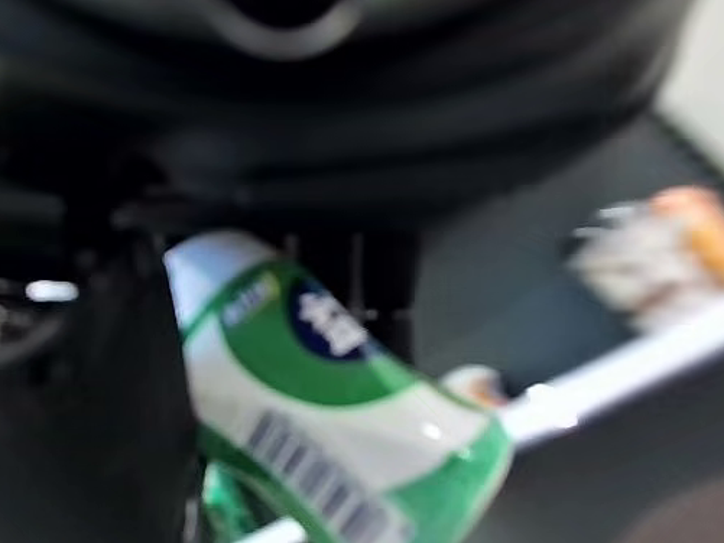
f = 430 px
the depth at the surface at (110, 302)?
1.9 inches
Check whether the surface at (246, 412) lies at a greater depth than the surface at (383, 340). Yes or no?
No
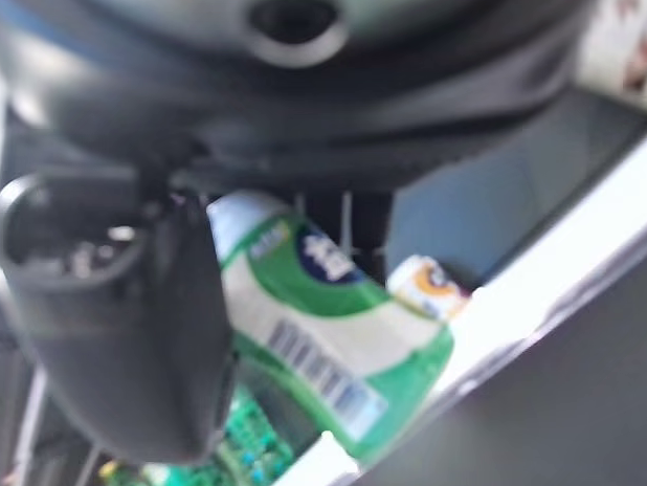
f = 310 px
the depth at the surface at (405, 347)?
2.9 inches
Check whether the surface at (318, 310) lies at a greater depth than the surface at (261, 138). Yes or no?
Yes
